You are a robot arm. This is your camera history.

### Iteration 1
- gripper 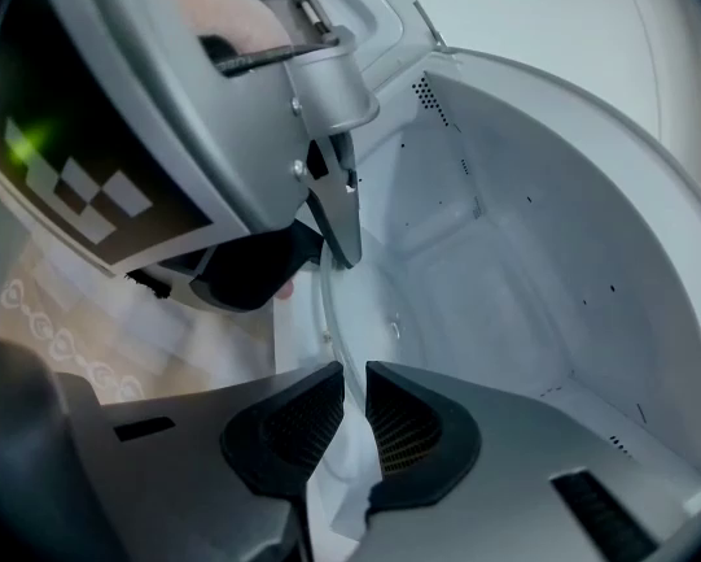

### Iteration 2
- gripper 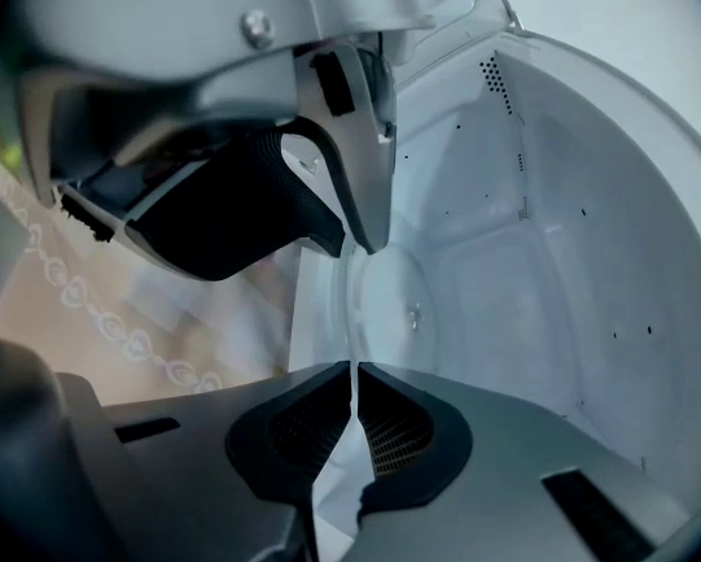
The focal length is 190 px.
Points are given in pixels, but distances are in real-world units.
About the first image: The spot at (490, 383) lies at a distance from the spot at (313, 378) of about 28.3 cm.
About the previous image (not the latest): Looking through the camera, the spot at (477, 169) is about 18.4 cm away.
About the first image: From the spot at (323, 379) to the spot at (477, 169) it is 25.6 cm.
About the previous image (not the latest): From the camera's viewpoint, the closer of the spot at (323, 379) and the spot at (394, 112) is the spot at (323, 379).
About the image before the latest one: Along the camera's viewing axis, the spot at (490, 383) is 22.8 cm out.
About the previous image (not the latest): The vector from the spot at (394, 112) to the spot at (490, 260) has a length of 25.7 cm.
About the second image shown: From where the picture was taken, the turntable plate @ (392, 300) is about 20.6 cm away.
